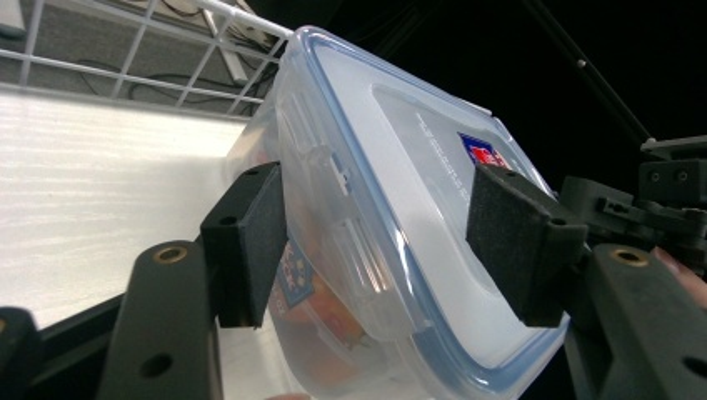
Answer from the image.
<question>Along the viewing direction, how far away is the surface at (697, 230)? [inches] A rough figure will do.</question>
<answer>8</answer>
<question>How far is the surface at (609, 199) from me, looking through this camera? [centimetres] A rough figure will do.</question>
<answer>21</answer>
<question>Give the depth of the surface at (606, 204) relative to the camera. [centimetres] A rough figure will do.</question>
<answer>21</answer>
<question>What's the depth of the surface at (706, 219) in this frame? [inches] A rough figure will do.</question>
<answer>8</answer>
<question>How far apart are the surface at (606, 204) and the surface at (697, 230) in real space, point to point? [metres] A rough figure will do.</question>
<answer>0.05</answer>
